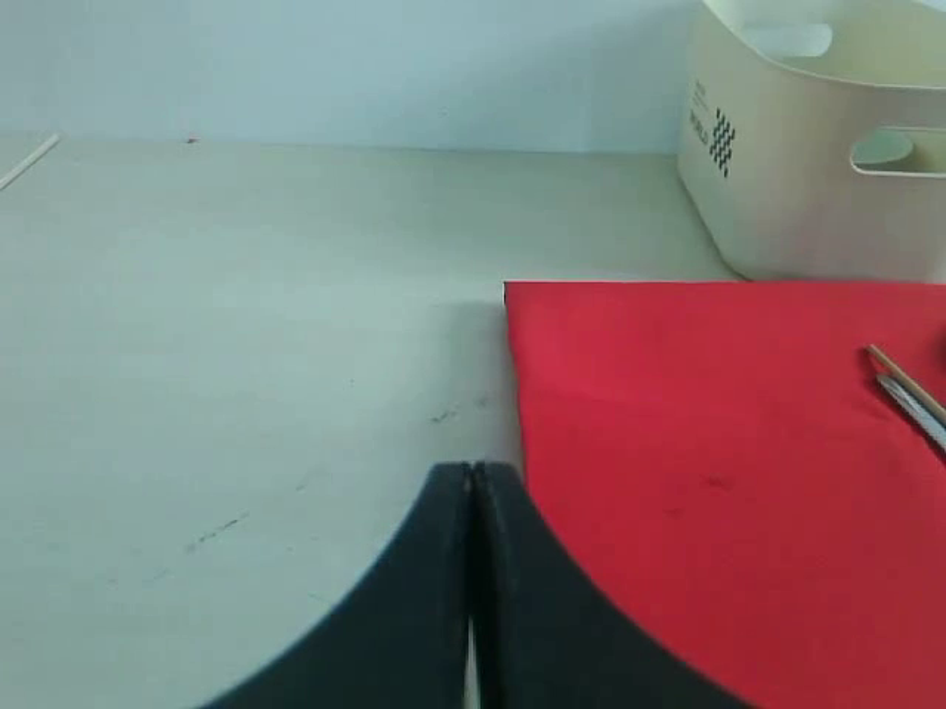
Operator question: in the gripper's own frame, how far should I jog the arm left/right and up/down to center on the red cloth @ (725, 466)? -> 0.118 m right / 0.112 m down
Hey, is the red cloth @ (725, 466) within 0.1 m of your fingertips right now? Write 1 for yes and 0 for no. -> 0
